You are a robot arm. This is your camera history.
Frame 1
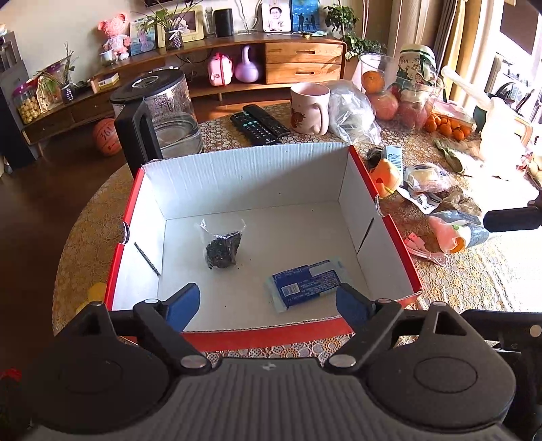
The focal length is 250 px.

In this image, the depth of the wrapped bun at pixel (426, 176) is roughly 0.37 meters.
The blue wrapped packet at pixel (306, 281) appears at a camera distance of 0.29 meters.
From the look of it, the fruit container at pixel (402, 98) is 0.50 meters from the camera.
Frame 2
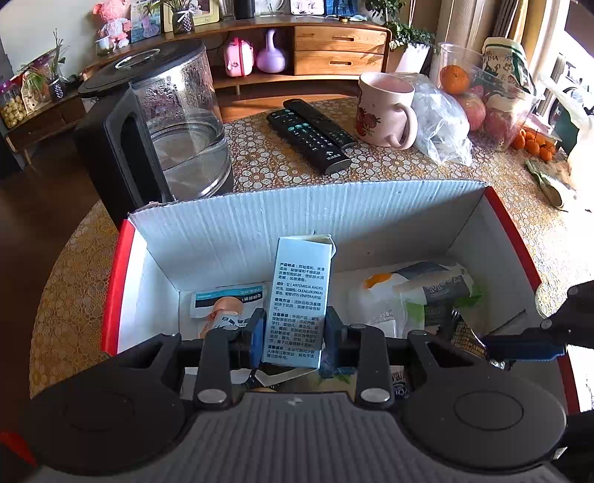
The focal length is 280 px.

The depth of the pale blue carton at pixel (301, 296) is 0.14 meters.
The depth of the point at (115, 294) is 0.13 meters.
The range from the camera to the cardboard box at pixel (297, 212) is 0.19 meters.
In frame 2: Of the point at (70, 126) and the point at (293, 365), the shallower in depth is the point at (293, 365).
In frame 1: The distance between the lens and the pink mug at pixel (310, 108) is 0.46 meters.
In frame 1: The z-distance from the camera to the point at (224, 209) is 0.37 meters.
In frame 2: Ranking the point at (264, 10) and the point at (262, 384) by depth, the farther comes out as the point at (264, 10).
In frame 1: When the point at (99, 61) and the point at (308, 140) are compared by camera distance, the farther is the point at (99, 61).
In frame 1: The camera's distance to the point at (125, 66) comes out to 1.21 meters.
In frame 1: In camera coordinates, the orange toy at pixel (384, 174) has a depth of 0.34 meters.
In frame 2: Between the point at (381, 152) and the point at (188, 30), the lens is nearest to the point at (381, 152).
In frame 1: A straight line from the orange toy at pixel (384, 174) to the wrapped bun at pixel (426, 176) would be 0.11 meters long.
